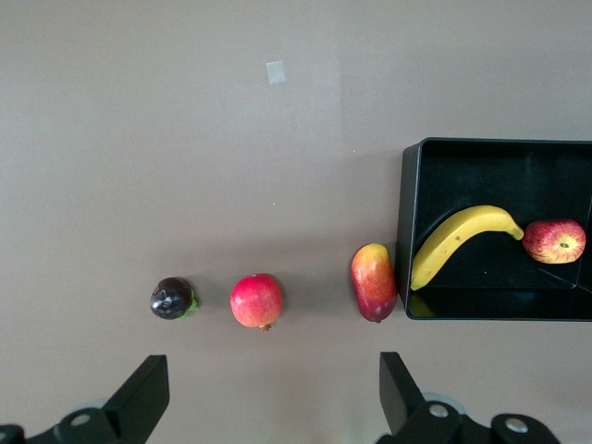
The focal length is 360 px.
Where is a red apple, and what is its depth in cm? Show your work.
Position in the image: (553, 240)
Endpoints: (554, 219), (554, 263)
Span in pixels = 263 - 219 = 44 px
True span ≈ 6.3 cm
Distance = focal length · true span / span in pixels = 360 · 6.3 / 44 = 51.5 cm
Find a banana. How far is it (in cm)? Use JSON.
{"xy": [472, 221], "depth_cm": 52.1}
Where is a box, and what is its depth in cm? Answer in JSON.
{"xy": [539, 179], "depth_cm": 54.5}
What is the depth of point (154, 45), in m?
0.502
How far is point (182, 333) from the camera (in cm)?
59.2
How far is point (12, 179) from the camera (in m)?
0.539
